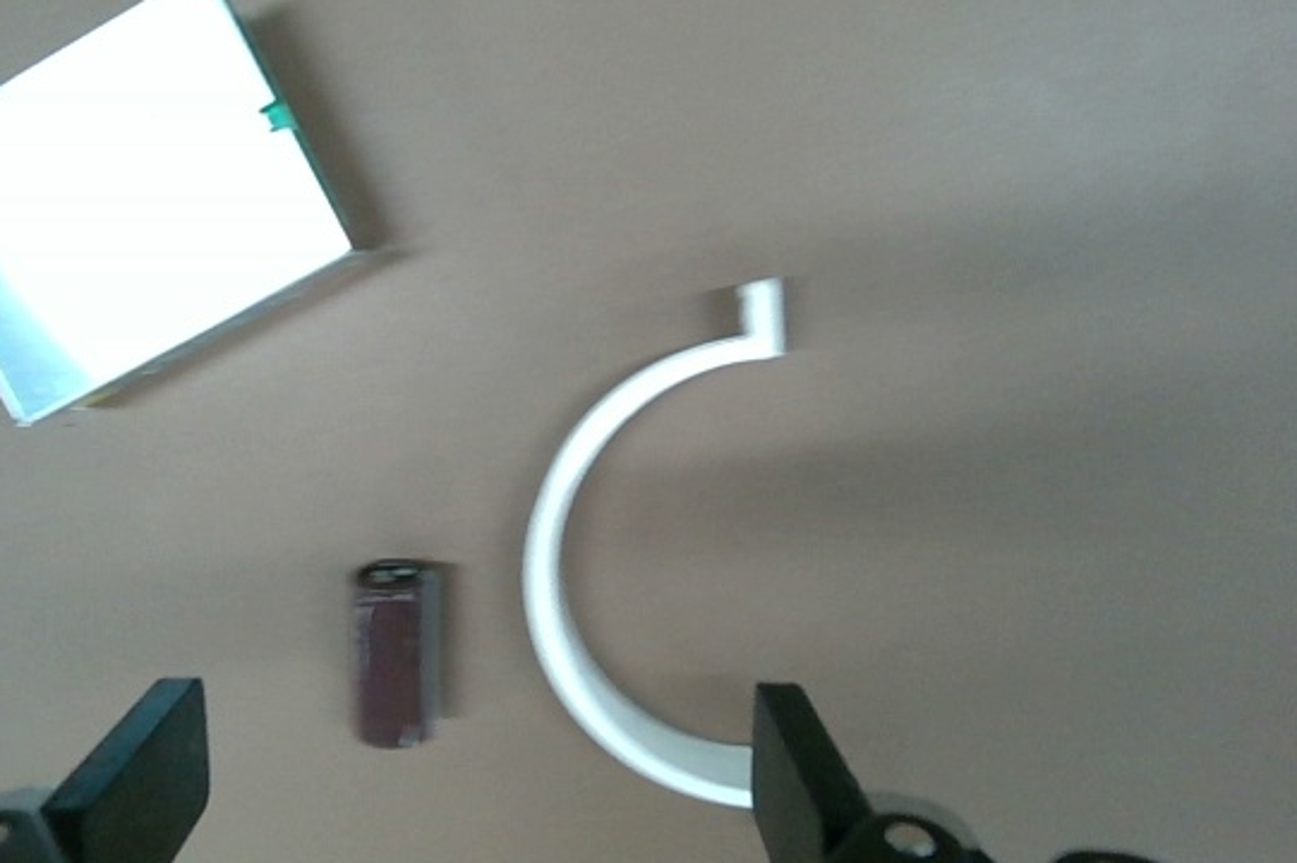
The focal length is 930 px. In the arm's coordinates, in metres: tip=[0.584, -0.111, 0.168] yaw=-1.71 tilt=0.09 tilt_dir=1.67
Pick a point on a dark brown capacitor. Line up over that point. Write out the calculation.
Dark brown capacitor: pixel (401, 653)
Where the gripper would land: (545, 516)
Offset right in the picture ≈ -0.052 m
Offset up in the picture ≈ -0.051 m
Picture right, in the arm's axes = (cos(yaw), sin(yaw)) = (cos(-1.71), sin(-1.71)) = (-0.139, -0.990)
Picture up, in the arm's axes = (-sin(yaw), cos(yaw)) = (0.990, -0.139)
Move = offset right × picture right + offset up × picture up = -0.052 × (-0.139, -0.990) + (-0.051) × (0.990, -0.139) = (-0.043, 0.059) m
New position = tip + move = (0.584, -0.111) + (-0.043, 0.059) = (0.541, -0.052) m
Length of the move = √((-0.043)² + 0.059²) = 0.073 m
Lined up already (within 0.02 m)? 0.073 ≥ 0.02, so no
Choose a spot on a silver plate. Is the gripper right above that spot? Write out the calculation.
Silver plate: pixel (123, 219)
Where the gripper would land: (545, 516)
Offset right in the picture ≈ -0.134 m
Offset up in the picture ≈ 0.101 m
Picture right, in the arm's axes = (cos(yaw), sin(yaw)) = (cos(-1.71), sin(-1.71)) = (-0.139, -0.990)
Picture up, in the arm's axes = (-sin(yaw), cos(yaw)) = (0.990, -0.139)
Move = offset right × picture right + offset up × picture up = -0.134 × (-0.139, -0.990) + 0.101 × (0.990, -0.139) = (0.119, 0.119) m
New position = tip + move = (0.584, -0.111) + (0.119, 0.119) = (0.703, 0.008) m
Length of the move = √(0.119² + 0.119²) = 0.168 m
Lined up (within 0.02 m)? 0.168 ≥ 0.02, so no
